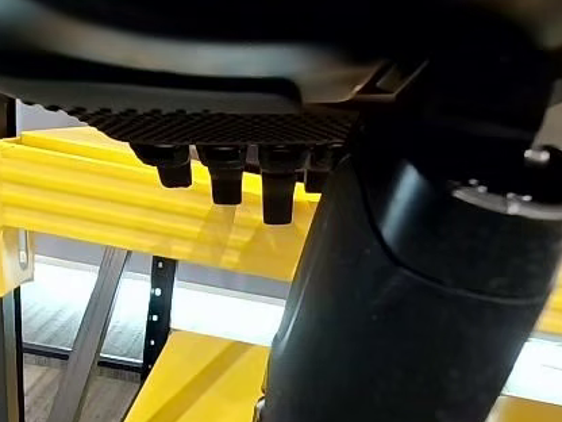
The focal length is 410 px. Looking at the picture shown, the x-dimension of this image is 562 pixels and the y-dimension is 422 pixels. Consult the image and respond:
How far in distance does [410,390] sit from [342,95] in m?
0.05

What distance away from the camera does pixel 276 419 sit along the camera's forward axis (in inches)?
3.29

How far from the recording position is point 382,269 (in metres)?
0.07

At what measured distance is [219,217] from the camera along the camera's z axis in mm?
238

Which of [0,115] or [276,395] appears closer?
[276,395]

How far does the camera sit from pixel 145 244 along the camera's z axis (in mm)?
243

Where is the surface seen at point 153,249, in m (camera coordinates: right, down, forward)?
(-0.078, 0.023, 0.244)

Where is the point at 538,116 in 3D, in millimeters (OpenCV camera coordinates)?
(37, -14, 62)

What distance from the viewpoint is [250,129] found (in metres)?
0.08

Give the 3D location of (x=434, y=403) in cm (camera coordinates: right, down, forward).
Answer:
(2.5, 3.1, 6.8)

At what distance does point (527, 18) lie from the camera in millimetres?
55

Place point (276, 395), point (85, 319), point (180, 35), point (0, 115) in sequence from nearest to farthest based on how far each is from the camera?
1. point (180, 35)
2. point (276, 395)
3. point (0, 115)
4. point (85, 319)

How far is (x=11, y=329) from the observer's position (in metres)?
0.29

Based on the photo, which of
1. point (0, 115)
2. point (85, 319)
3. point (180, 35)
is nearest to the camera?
point (180, 35)

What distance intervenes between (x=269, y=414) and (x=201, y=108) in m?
0.06

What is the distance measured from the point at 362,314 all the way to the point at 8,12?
0.210 ft

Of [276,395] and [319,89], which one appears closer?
[319,89]

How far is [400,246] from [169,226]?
0.641ft

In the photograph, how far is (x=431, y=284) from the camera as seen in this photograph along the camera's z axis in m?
0.06

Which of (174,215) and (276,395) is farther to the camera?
(174,215)

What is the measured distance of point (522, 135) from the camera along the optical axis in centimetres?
6.2

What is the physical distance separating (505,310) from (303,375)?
0.118 ft
